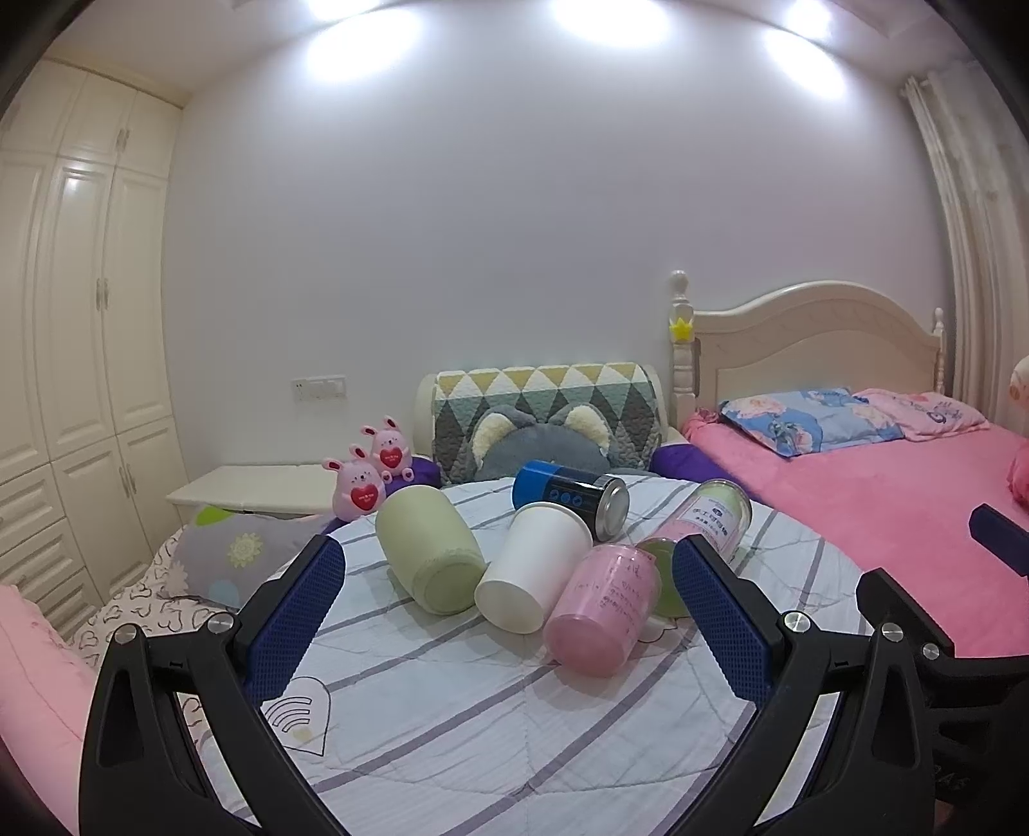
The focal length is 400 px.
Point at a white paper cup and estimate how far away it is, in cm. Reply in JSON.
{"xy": [548, 541], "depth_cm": 27.6}
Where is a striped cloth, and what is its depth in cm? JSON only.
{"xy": [419, 724], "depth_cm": 17.2}
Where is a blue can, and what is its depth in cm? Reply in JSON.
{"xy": [598, 498], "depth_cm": 35.4}
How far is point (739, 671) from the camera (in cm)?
6.4
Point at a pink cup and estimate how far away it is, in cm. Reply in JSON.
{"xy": [595, 625], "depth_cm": 19.6}
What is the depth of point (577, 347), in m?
1.259
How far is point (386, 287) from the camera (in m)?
1.247
